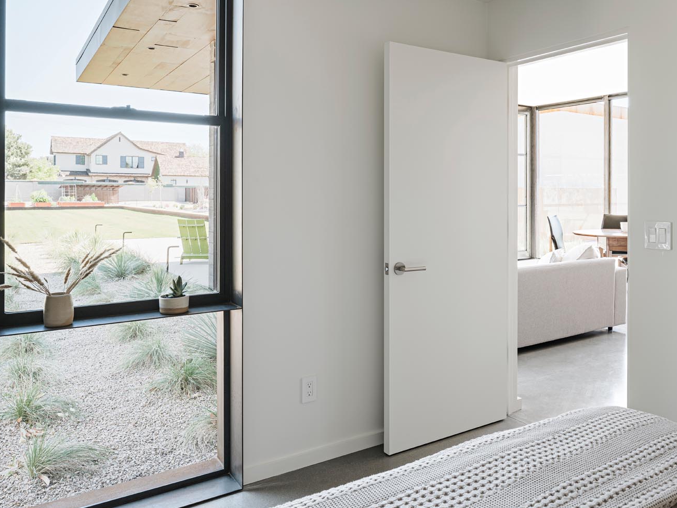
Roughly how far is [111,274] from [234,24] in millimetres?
1223

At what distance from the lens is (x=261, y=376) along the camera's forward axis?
264cm

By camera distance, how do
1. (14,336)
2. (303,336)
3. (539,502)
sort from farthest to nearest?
(303,336) > (14,336) > (539,502)

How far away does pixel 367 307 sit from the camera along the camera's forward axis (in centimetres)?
294

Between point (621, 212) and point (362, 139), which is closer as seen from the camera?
point (362, 139)

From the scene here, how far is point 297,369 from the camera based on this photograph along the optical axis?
2.73 meters

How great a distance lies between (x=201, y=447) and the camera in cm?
274

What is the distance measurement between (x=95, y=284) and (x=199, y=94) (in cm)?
94

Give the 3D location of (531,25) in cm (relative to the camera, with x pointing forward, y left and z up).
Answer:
(298, -105, 125)

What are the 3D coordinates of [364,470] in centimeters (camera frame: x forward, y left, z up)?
(272, -13, -101)

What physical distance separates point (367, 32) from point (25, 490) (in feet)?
8.19

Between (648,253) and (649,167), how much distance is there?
1.26 feet

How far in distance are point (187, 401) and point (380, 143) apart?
60.9 inches

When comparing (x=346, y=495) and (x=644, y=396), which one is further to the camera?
(x=644, y=396)

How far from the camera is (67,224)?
2323 millimetres

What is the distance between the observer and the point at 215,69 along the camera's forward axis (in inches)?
103

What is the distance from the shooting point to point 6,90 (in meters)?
2.17

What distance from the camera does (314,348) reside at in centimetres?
278

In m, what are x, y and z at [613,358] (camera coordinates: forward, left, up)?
(4.34, -2.15, -0.81)

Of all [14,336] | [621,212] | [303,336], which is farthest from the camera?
[621,212]

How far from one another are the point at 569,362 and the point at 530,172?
170 inches

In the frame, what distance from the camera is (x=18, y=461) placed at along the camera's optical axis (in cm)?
233

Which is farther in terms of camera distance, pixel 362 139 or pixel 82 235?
pixel 362 139
